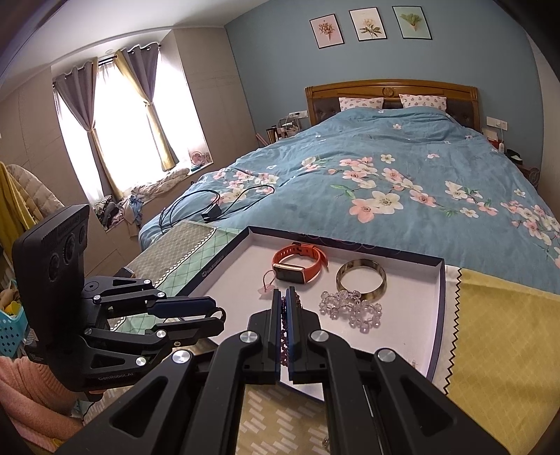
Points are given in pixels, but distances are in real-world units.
Input: distance pixel (239,65) and pixel (295,100)
Use a full sentence.
Output: Pixel (239,65) and pixel (295,100) are 1.02 m apart.
Input: Could you estimate how far pixel (185,312) is from the camera? Use a full sentence.
Output: The distance between the lens and pixel (185,312) is 0.17 m.
Input: Now find how far pixel (452,301) is from pixel (105,240). Use a full sentence.
Output: Between pixel (105,240) and pixel (452,301), the distance is 2.27 m.
Input: Pixel (233,78) is how far from the camera? Use a full sentence.
Output: From where the picture was taken, pixel (233,78) is about 2.19 m away.
Input: Please tell me whether pixel (256,96) or pixel (452,301) is farther from the camera. Use a full sentence.
Output: Ranking pixel (256,96) and pixel (452,301) by depth, the farther comes out as pixel (256,96).
Input: How far do you reckon pixel (256,96) is from pixel (185,312)? Use a full sentence.
Output: Between pixel (256,96) and pixel (185,312), the distance is 2.97 m.
Input: Tell me the distance between the camera and pixel (239,65). Use a full sentence.
Output: Pixel (239,65) sits 2.13 m from the camera.
